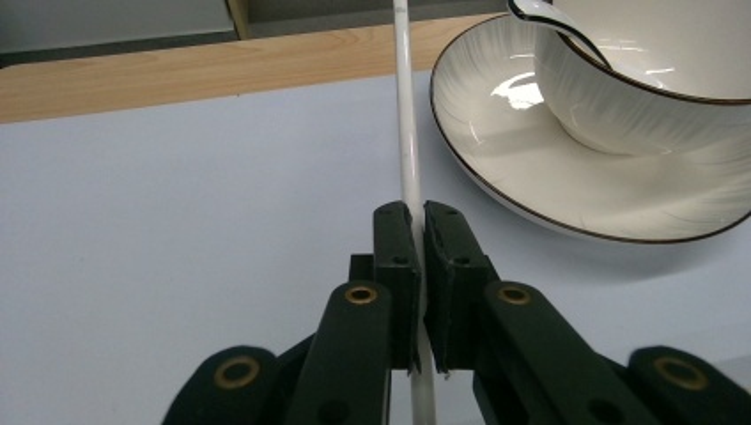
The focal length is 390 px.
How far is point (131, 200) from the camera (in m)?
0.213
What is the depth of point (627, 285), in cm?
18.7
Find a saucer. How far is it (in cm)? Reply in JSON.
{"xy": [672, 199], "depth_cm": 20.3}
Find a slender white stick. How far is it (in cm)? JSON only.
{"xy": [424, 394], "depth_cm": 8.9}
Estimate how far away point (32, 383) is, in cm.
16.2
